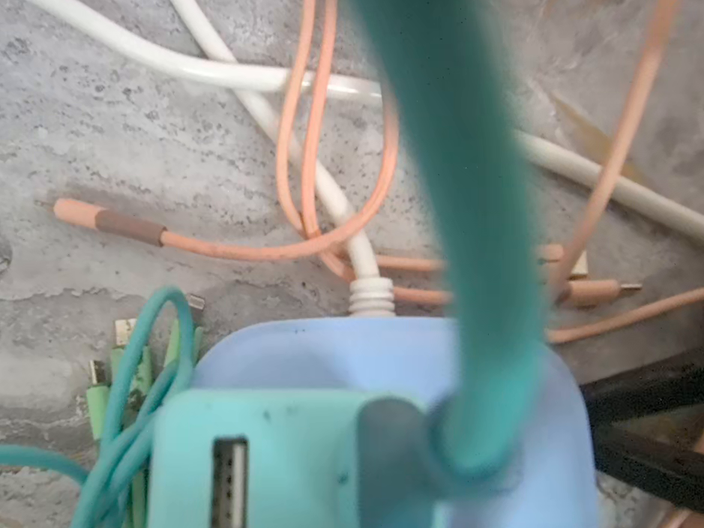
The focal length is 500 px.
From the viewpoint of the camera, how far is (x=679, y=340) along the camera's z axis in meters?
0.16

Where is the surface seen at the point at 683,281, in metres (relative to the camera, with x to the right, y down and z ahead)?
(0.098, 0.006, 0.164)

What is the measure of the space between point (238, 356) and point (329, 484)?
0.05 metres

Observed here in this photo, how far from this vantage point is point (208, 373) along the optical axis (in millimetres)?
111

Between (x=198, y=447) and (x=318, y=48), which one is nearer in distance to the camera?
(x=198, y=447)

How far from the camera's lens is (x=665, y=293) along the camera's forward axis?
16.2cm

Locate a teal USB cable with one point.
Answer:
(438,187)

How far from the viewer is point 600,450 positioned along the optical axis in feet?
0.45

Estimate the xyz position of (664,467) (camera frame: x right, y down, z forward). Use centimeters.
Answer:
(7.7, 4.8, 12.9)

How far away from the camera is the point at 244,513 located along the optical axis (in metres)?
0.06

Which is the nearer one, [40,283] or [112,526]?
[112,526]

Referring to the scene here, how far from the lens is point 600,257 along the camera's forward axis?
0.16 metres

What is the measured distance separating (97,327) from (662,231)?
0.17m

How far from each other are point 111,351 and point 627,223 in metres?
0.16

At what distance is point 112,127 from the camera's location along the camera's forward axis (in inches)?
5.90

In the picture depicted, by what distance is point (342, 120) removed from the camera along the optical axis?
0.524 ft

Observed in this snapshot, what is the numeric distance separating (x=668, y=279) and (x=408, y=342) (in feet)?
0.31

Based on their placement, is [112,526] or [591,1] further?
[591,1]
